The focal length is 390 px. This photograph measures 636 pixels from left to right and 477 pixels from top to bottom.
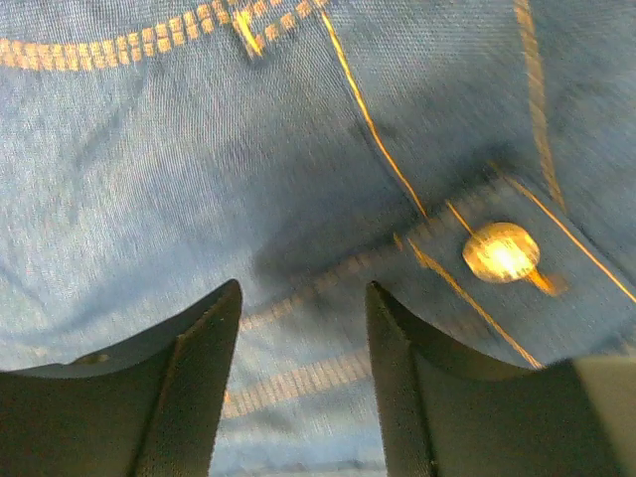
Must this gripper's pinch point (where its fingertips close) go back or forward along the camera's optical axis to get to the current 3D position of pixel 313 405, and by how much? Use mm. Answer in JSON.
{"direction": "forward", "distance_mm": 88}

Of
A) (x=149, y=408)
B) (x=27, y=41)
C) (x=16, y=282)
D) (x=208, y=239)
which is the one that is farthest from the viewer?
(x=16, y=282)

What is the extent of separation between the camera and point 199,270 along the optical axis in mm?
164

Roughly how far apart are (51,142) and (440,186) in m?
0.129

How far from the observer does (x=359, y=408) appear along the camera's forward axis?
23.1cm

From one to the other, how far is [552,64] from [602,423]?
89 mm

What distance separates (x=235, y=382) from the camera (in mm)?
231

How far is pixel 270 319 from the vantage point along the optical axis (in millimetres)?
181

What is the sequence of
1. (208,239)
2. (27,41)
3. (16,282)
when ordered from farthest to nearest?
(16,282), (208,239), (27,41)

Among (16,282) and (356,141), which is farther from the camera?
(16,282)

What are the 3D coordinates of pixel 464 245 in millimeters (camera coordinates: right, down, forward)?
(49, 0, 130)

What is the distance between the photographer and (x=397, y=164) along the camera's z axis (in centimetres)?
11.6

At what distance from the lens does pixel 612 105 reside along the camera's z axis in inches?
3.76

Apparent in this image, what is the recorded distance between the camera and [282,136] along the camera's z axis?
0.115 meters

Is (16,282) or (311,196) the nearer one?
(311,196)

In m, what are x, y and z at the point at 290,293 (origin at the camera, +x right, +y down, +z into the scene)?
(-0.012, 0.021, 0.165)

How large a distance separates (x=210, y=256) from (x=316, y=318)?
0.178 feet

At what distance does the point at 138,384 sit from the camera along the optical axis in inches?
2.62

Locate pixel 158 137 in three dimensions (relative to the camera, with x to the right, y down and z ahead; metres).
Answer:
(-0.050, -0.034, 0.122)

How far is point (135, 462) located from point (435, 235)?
0.104 meters

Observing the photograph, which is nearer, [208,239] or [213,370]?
[213,370]

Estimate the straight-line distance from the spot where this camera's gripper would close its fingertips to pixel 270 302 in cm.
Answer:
2.8

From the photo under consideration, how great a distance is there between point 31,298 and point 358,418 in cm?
19.6

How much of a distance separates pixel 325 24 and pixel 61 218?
0.128m

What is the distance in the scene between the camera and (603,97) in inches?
3.72

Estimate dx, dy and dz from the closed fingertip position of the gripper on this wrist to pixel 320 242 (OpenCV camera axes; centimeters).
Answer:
(0.7, -1.7, -0.7)

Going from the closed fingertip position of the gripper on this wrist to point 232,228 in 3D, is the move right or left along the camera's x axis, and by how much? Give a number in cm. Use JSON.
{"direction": "left", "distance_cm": 2.6}
